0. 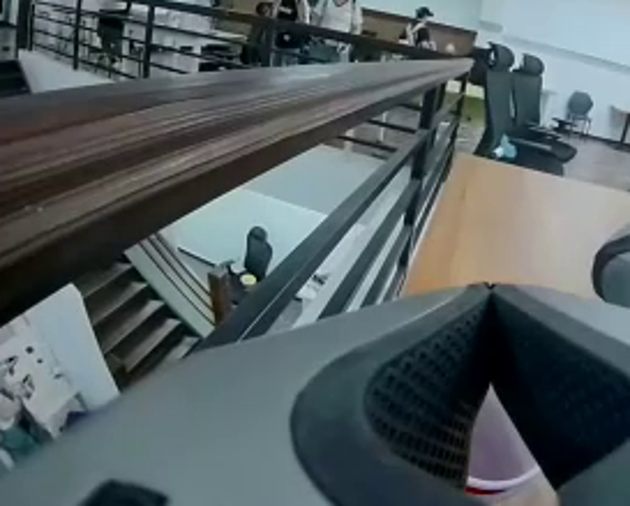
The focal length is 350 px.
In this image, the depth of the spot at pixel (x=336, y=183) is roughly 316 cm.
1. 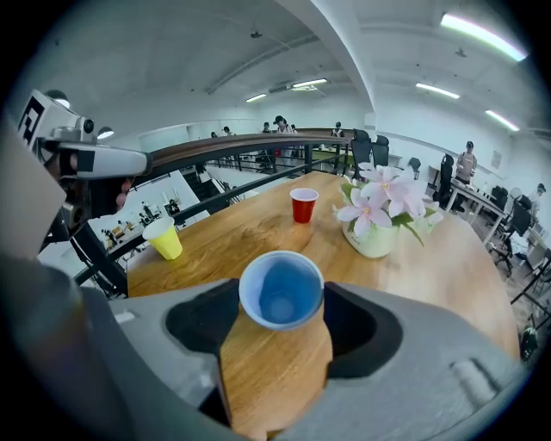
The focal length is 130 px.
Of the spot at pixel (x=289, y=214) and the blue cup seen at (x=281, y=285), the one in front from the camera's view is the blue cup seen at (x=281, y=285).
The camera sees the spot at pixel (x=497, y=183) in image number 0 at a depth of 74 cm.
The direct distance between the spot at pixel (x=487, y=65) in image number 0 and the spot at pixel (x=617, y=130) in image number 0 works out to 418 cm.
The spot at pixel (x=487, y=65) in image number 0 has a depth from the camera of 162 cm.
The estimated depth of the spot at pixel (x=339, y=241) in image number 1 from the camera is 30 cm.
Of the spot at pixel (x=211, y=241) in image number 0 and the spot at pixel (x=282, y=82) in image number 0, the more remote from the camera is the spot at pixel (x=211, y=241) in image number 0.
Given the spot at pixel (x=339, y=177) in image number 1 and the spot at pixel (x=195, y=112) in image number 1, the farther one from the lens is the spot at pixel (x=195, y=112) in image number 1.
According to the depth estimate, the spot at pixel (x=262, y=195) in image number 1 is 52 cm from the camera.
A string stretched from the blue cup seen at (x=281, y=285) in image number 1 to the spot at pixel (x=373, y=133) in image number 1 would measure 601 cm.
